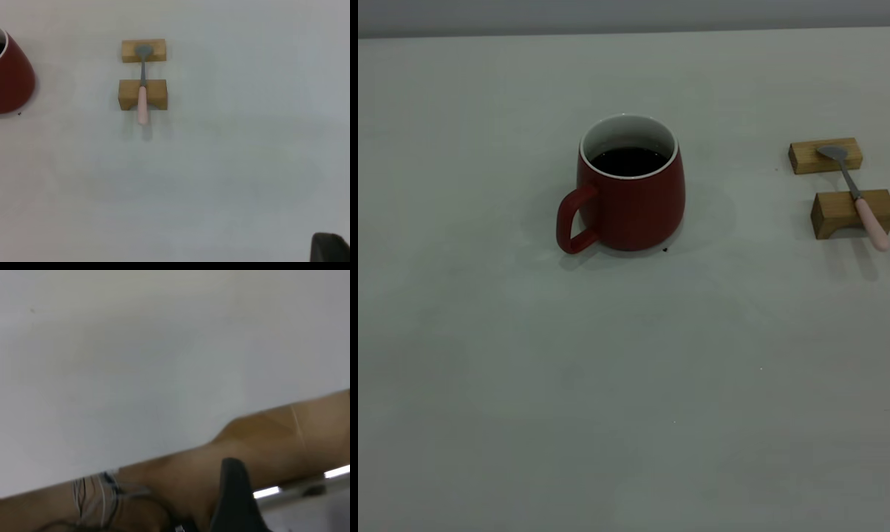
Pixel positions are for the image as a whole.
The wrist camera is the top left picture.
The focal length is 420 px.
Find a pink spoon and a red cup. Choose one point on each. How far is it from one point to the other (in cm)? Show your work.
Pink spoon: at (143, 89), depth ~ 53.4 cm
Red cup: at (4, 74), depth ~ 50.9 cm
Gap across the image ~ 16.2 cm
Depth gap = 53.4 - 50.9 = 2.5 cm
Straight-line distance = sqrt(gap across the image**2 + depth gap**2) = sqrt(16.2**2 + 2.5**2) = 16.4 cm
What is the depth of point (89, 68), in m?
0.580
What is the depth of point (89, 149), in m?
0.521
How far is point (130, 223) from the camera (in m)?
0.478
